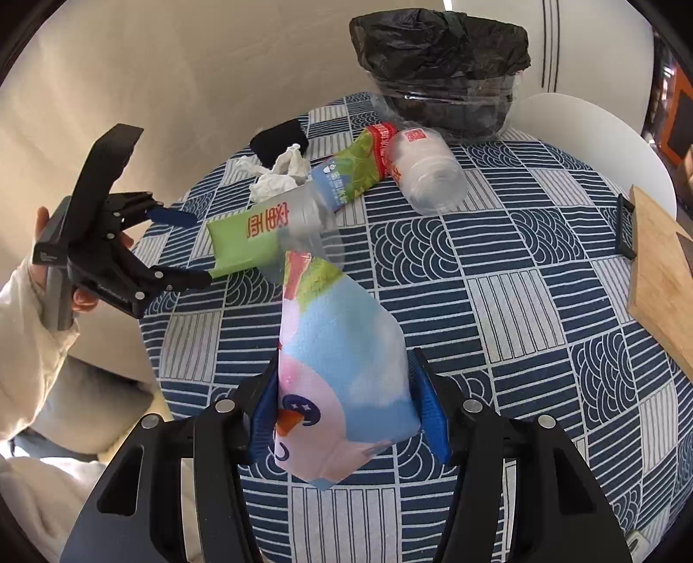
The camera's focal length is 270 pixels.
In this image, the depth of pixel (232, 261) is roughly 9.2 inches.
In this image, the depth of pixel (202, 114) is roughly 18.1 inches.
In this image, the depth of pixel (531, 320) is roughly 6.8 inches.
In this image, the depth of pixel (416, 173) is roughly 8.3 inches.
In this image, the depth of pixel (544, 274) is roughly 7.4 inches.
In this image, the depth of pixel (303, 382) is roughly 3.5 inches.
